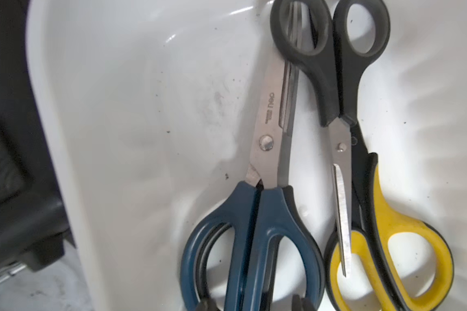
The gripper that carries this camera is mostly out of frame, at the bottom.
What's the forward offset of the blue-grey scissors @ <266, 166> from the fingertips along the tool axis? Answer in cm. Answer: 4.9 centimetres
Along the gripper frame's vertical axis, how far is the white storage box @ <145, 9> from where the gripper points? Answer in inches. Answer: up 3.4 inches
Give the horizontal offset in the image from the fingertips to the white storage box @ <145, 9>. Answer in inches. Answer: left 1.9 inches
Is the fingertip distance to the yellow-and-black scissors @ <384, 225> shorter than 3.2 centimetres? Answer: no
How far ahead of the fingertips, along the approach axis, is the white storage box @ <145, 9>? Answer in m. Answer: 0.073 metres
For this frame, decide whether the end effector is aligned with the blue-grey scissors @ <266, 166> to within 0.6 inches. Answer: no
